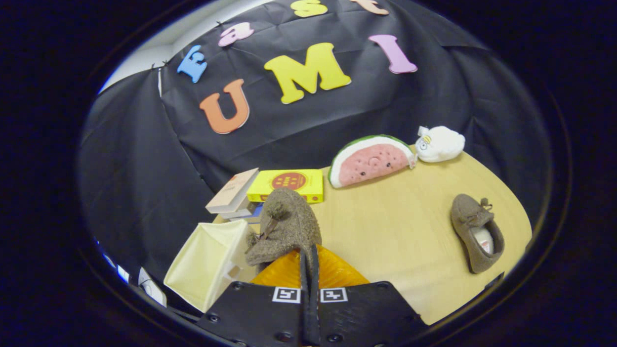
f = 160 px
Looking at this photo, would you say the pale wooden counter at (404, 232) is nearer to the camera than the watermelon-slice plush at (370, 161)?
yep
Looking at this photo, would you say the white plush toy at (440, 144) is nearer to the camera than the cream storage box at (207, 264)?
nope
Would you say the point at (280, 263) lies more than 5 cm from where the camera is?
yep
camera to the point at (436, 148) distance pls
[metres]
That's 0.405 m.
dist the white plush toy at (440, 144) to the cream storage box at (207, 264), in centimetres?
The distance is about 85.1 cm.
